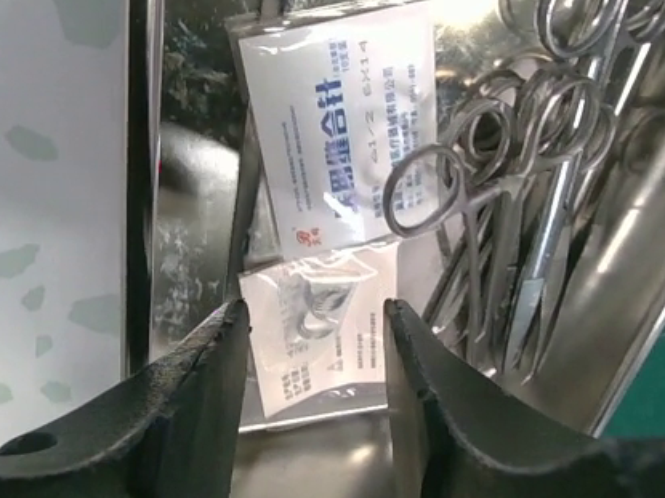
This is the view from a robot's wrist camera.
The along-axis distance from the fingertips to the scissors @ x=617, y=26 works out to 6.8 cm.
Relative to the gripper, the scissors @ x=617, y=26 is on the right.
